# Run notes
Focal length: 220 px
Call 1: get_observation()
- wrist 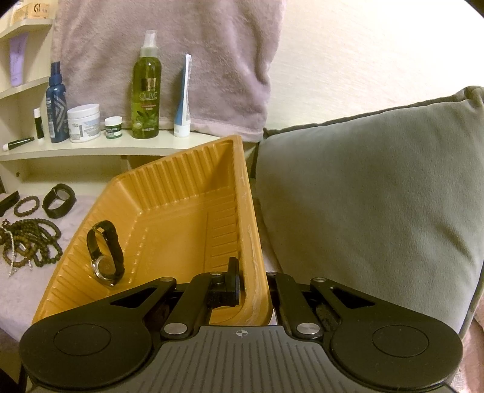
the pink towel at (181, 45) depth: 29.0 centimeters
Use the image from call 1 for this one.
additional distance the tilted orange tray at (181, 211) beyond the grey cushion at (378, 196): 10.4 centimeters
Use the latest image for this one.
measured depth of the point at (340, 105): 42.8 centimeters
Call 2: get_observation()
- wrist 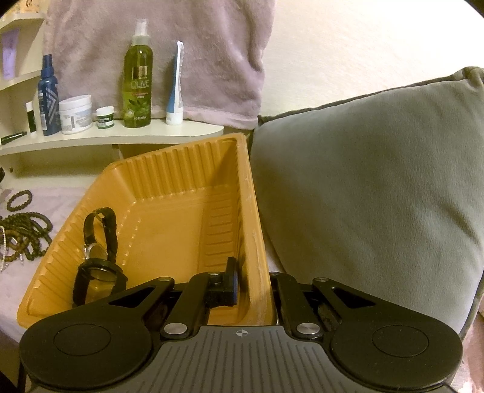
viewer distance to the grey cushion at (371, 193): 16.8 centimeters
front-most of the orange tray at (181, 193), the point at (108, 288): The point at (108, 288)
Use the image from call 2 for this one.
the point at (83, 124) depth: 29.5 centimeters
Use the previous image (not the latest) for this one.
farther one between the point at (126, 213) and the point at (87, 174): The point at (87, 174)
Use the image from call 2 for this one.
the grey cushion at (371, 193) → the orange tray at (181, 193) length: 22.3 centimeters
